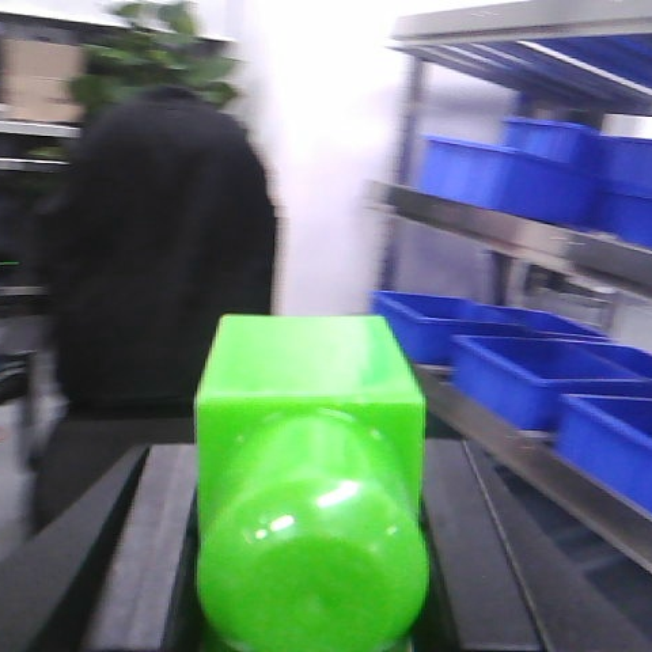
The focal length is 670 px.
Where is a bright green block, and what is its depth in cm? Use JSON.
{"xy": [313, 408], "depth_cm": 8.6}
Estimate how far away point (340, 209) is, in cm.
274.0
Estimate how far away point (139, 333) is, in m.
1.19
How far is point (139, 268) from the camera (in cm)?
133.6
